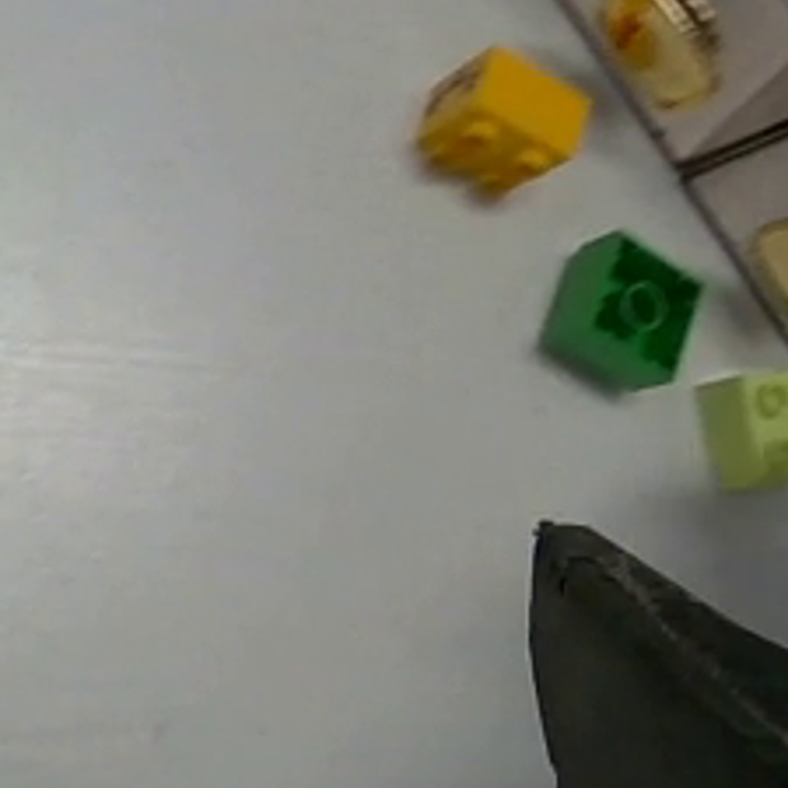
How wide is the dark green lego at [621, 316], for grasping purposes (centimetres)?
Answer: I'd put it at 3.8 cm.
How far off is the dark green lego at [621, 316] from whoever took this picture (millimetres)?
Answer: About 373 mm from the camera.
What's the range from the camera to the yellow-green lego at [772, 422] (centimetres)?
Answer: I'd say 38.8 cm.
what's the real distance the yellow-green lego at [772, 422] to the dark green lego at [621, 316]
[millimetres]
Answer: Looks like 57 mm.
